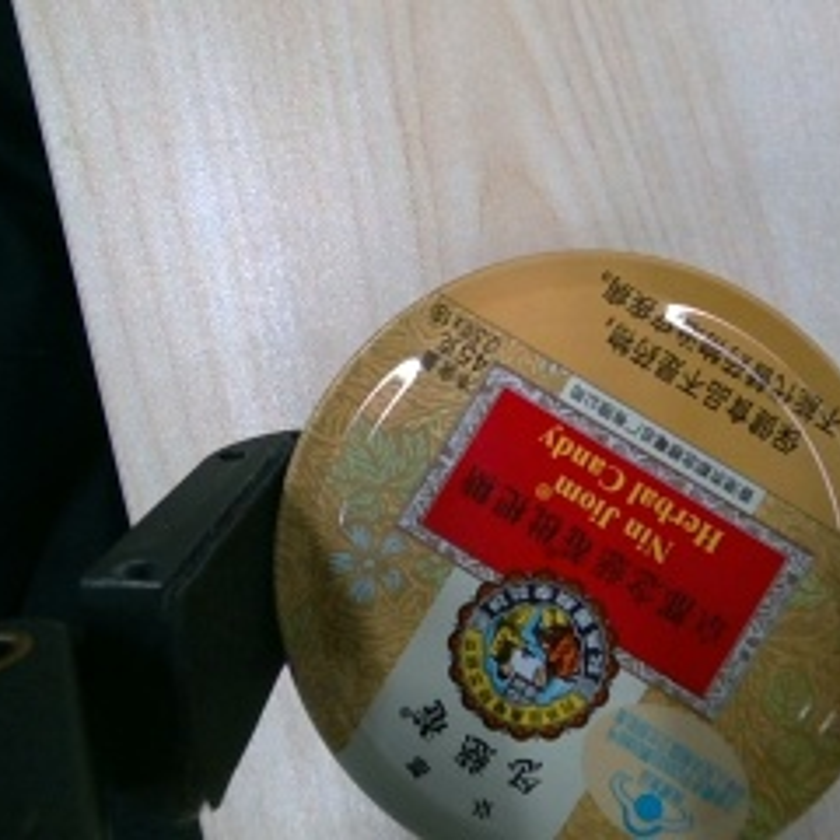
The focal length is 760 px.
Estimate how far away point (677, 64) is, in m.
0.117
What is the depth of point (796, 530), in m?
0.078
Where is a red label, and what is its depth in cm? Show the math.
Pixel: (547, 505)
Opposite edges: (462, 453), (745, 628)
Size in the image = √((745 - 462)² + (628 - 453)²) = 333 px
Actual size ≈ 3.4 cm
Distance from the camera = focal length · actual size / size in the image = 760 · 3.4 / 333 = 7.8 cm
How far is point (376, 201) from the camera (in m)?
0.117
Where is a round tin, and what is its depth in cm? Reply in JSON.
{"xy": [589, 572], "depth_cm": 7.8}
